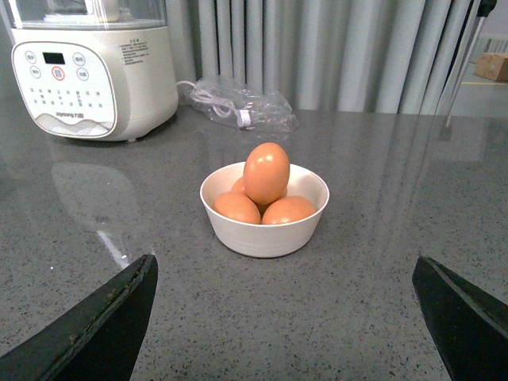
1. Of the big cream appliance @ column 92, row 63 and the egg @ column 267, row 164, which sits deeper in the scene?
big cream appliance
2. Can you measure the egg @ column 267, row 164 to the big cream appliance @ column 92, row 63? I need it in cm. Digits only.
30.3
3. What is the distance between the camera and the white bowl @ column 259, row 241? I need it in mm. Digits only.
257
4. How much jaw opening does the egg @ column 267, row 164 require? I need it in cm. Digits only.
4.1
